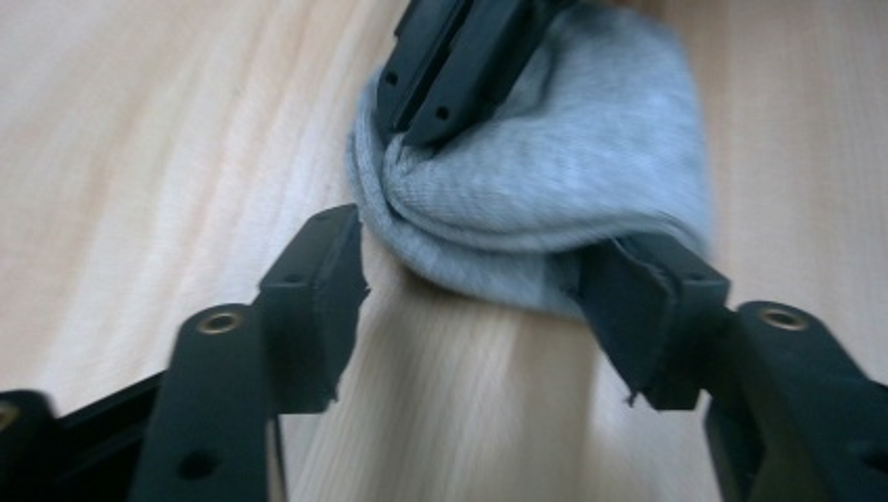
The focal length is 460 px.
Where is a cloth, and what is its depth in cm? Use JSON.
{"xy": [543, 166], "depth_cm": 8.3}
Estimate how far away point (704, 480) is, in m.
0.097
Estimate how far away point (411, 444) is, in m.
0.101
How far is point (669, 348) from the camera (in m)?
0.071
